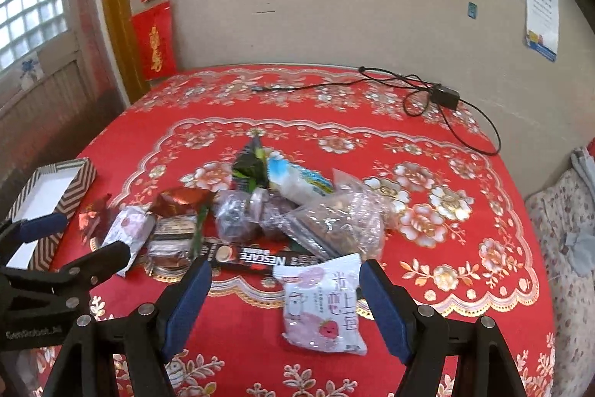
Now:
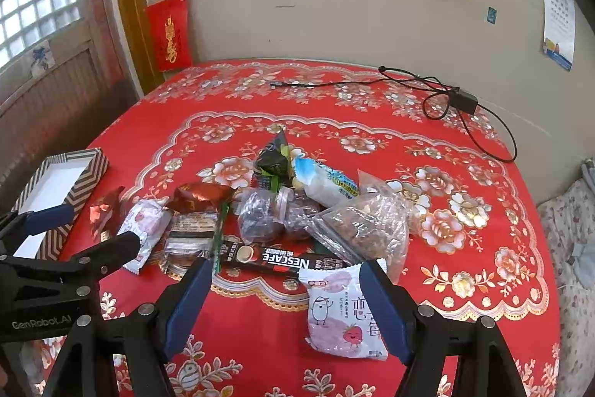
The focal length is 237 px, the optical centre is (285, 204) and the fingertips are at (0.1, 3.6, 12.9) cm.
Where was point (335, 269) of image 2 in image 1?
[310, 265]
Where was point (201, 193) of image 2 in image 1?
[182, 197]
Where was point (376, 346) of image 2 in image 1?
[353, 340]
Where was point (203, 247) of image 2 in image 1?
[183, 248]
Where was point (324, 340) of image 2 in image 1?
[300, 335]
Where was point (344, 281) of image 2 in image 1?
[318, 277]
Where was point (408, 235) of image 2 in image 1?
[383, 229]
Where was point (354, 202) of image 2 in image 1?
[327, 199]
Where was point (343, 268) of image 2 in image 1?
[317, 264]
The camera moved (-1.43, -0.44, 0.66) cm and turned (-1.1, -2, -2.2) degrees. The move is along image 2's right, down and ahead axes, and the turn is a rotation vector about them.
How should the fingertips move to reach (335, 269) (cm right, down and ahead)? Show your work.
Match in image 1: (310, 265)
Lens distortion: too large to triangulate
Depth ≈ 16.9 cm
Right of the camera ≈ 3.8 cm
Down from the camera ≈ 4.8 cm
From the fingertips = (right, down, depth) - fingertips = (3.8, 4.8, 16.9) - (0.1, 3.6, 12.9) = (3.7, 1.2, 4.0) cm
Between the fingers? no
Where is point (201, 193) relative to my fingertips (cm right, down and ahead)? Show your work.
Match in image 1: (182, 197)
Lens distortion: too large to triangulate
Depth ≈ 21.2 cm
Right of the camera ≈ -7.9 cm
Down from the camera ≈ -1.0 cm
From the fingertips = (right, down, depth) - fingertips = (-7.9, -1.0, 21.2) - (0.1, 3.6, 12.9) = (-8.0, -4.6, 8.3) cm
Between the fingers? no
